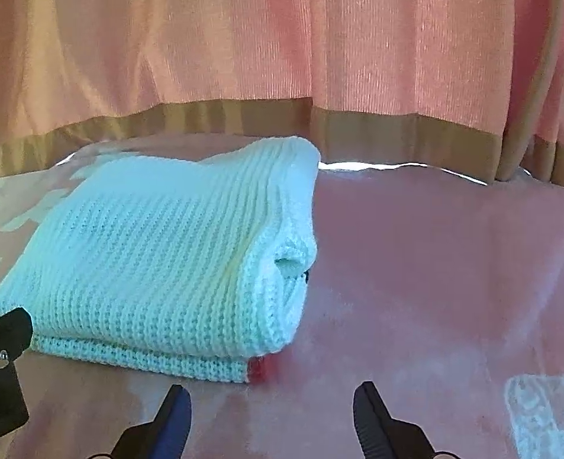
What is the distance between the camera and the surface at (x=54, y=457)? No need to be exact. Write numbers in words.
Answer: fourteen centimetres
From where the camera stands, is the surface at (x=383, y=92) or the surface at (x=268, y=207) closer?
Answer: the surface at (x=268, y=207)
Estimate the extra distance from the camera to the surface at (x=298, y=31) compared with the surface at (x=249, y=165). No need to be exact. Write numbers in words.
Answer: twenty-one centimetres
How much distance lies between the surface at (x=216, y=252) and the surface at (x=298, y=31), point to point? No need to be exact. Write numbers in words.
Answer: forty-two centimetres
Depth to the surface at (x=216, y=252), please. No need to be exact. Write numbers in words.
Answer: twenty centimetres
